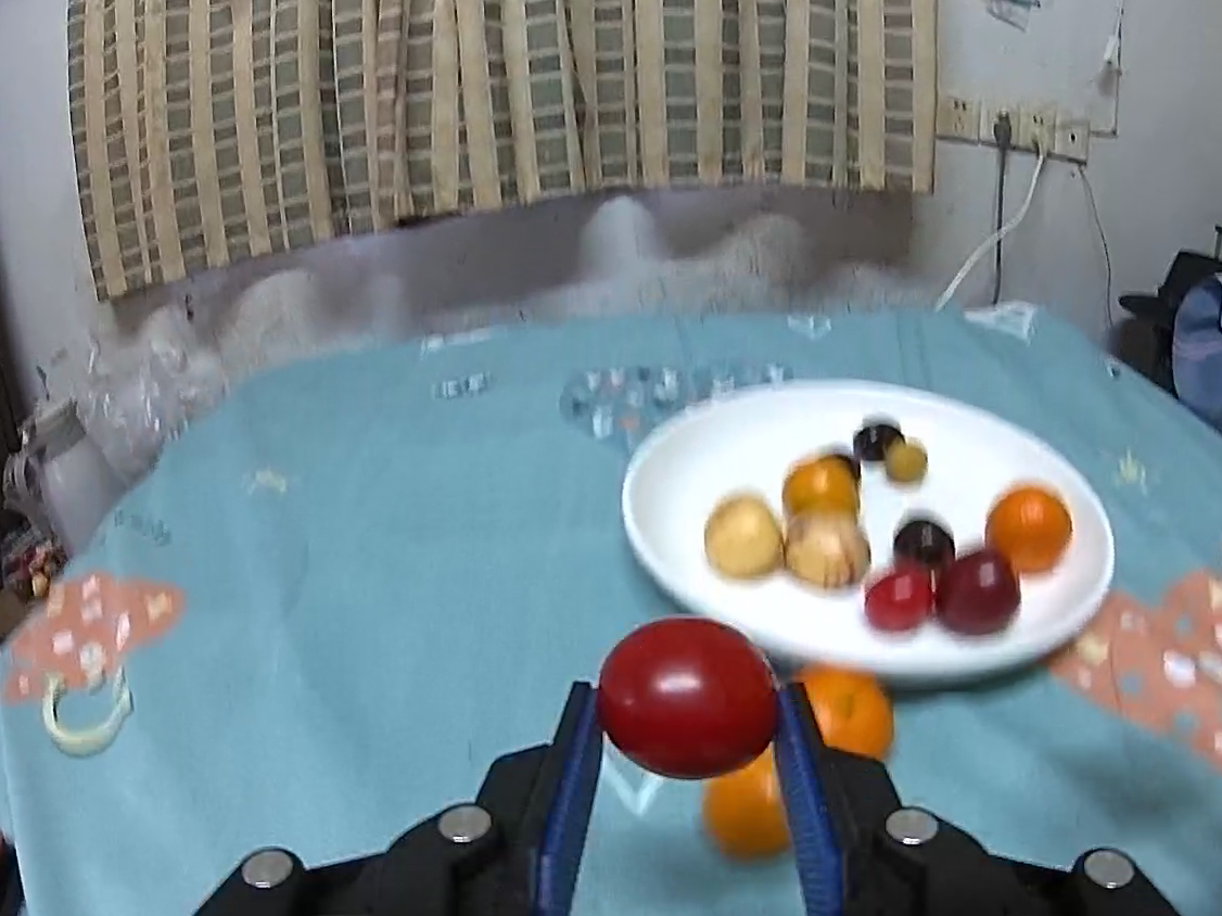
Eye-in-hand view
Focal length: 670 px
> Distance of the round table located at (306, 600) from the lens, in centimetres? Roughly is fine. Digits only.
31
> Distance of the white plate located at (686, 535) from the lens, in centimetres? Roughly is fine. Digits only.
34
> Distance of the red fruit located at (686, 696) from the lens, in centimetres? Roughly is fine. Digits only.
11
> Give me the width of the red fruit located at (686, 696), please. Answer in centimetres. Roughly is fine. Digits only.
3
> How distant is the round table located at (306, 600) from the white plate located at (686, 535), in centimetres? Roughly is fine. Digits only.
21
